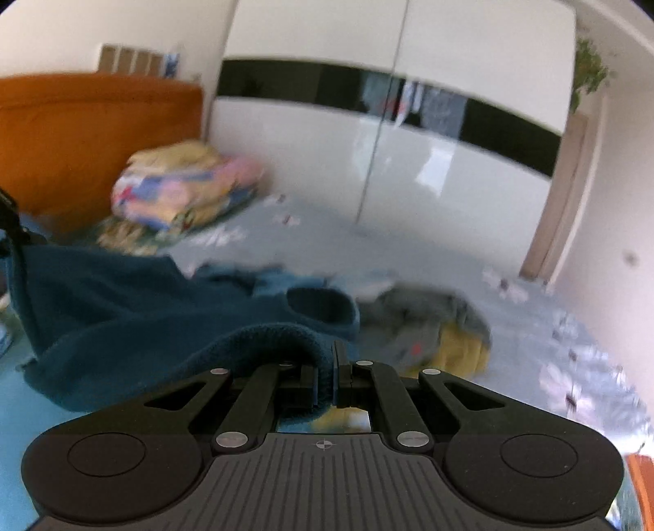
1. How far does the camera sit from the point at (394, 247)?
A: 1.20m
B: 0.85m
A
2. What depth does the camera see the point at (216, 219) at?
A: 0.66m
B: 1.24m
B
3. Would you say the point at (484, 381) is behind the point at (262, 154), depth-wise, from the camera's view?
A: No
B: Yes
A
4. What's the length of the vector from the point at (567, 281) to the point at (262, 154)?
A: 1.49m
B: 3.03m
B
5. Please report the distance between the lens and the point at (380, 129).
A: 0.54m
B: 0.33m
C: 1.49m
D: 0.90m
C
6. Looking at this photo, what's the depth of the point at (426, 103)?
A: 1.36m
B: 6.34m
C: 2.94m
A
